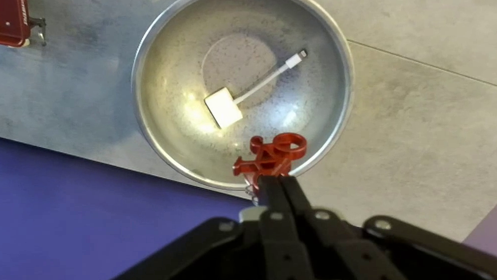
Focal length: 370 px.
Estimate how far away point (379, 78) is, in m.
0.39
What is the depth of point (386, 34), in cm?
36.7
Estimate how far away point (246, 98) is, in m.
0.41
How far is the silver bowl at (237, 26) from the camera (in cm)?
32.2
